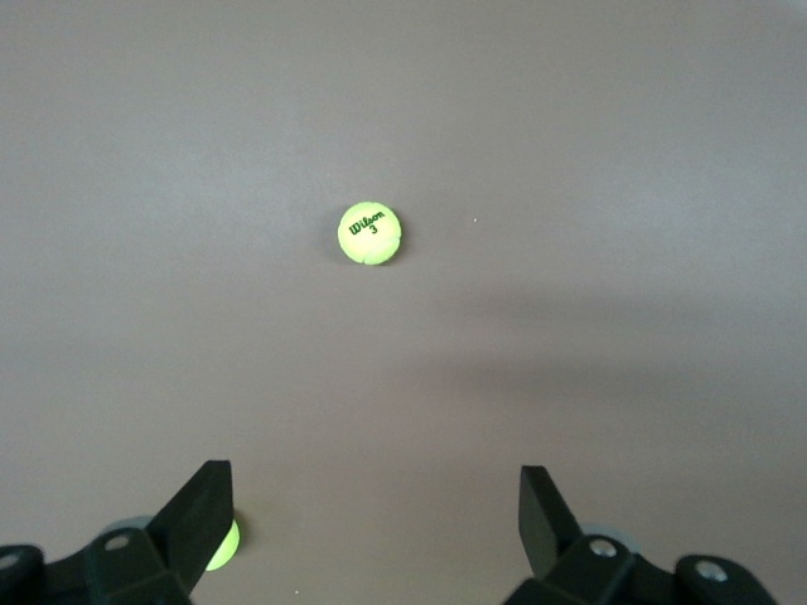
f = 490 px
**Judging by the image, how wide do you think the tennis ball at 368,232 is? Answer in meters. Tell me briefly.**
0.068 meters or so.

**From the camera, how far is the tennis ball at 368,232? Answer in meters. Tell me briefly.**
I'd estimate 0.513 meters.

